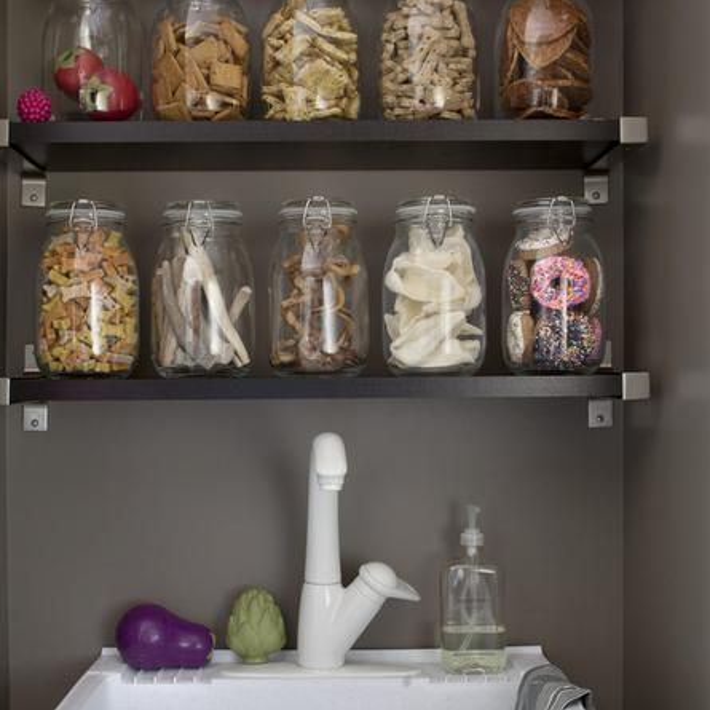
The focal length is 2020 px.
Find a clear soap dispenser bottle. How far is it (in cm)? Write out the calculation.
Position in the image: (471, 607)
Edges: (468, 504), (474, 670)
Apparent size = √((474 − 468)² + (670 − 504)²) = 166 px
True size ≈ 16.3 cm
Depth = focal length × true size ÷ apparent size = 2020 × 16.3 ÷ 166 = 198.3 cm
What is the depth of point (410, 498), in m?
2.032
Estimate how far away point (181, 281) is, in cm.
186.1
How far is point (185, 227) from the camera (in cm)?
187.1
